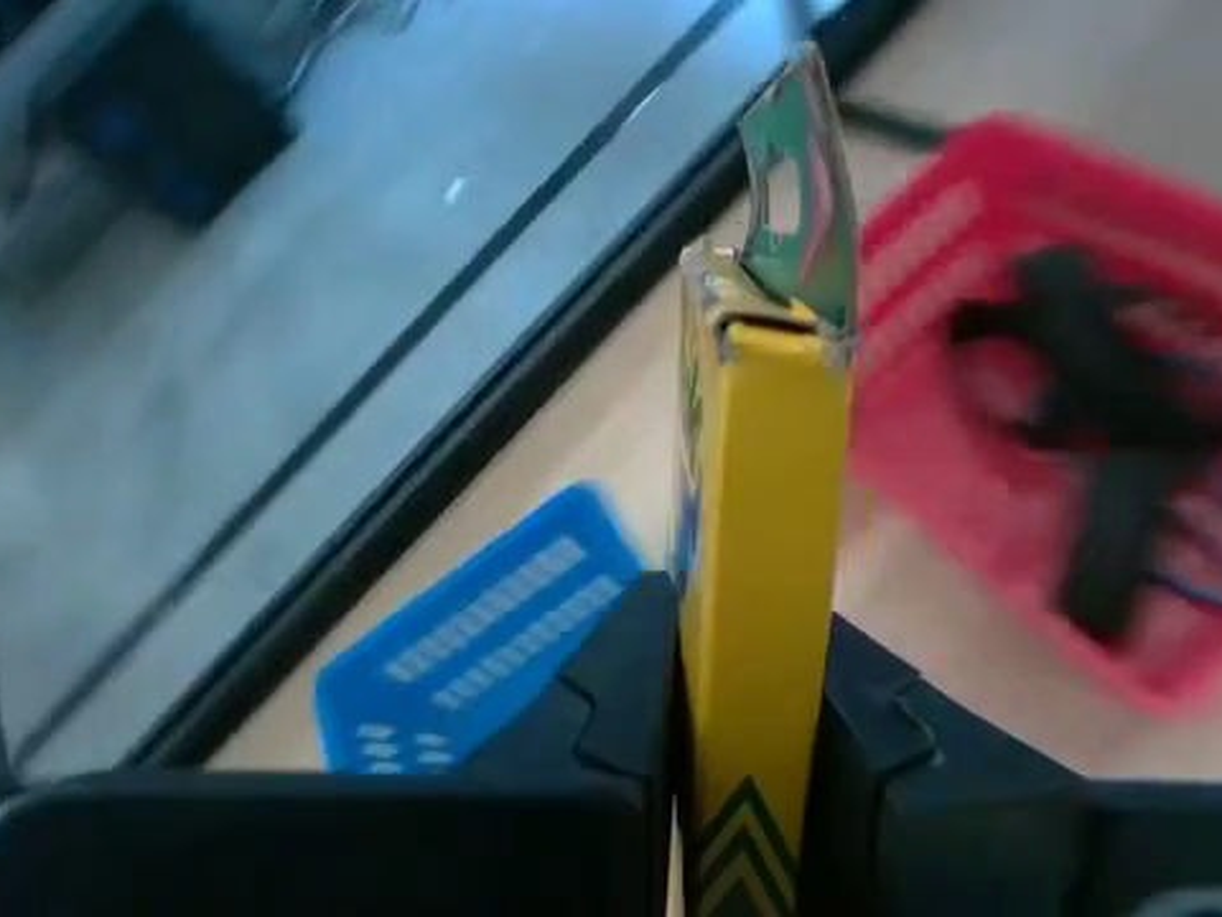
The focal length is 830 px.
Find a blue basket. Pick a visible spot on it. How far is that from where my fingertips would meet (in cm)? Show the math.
Where the fingertips would meet: pixel (705, 611), depth ≈ 11.0 cm
Blue basket: pixel (459, 661), depth ≈ 27.9 cm
Ahead = object depth - fingertip depth = 27.9 - 11.0 = 16.9 cm
Right of the fingertips ≈ -6.8 cm
Down from the fingertips ≈ 4.7 cm
Total distance = √(ahead² + right² + down²) = √(16.9² + (-6.8)² + 4.7²) = 18.8 cm
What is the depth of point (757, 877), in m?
0.070
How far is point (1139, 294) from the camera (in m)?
0.233
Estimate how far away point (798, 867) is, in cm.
7.2
